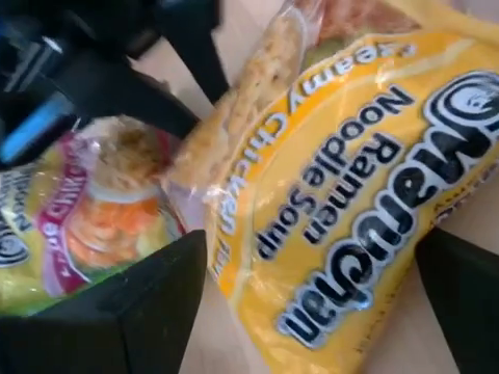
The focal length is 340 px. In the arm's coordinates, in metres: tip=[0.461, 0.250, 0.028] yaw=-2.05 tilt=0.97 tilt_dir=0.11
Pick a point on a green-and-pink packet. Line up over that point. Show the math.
Green-and-pink packet: pixel (71, 212)
Going straight down, the gripper lands at: (308, 244)
Error right in the image: about -0.114 m
Error up in the image: about 0.026 m
Image right, in the arm's axes = (cos(yaw), sin(yaw)) = (cos(-2.05), sin(-2.05)) = (-0.461, -0.887)
Image up, in the arm's axes = (-sin(yaw), cos(yaw)) = (0.887, -0.461)
Move = error right * image right + error up * image up = -0.114 * (-0.461, -0.887) + 0.026 * (0.887, -0.461) = (0.076, 0.089) m
Goal = tip + move = (0.461, 0.250) + (0.076, 0.089) = (0.537, 0.339) m
Length of the move = sqrt(0.076^2 + 0.089^2) = 0.117 m
Lined up to begin with (within 0.02 m)? 0.117 >= 0.02, so no
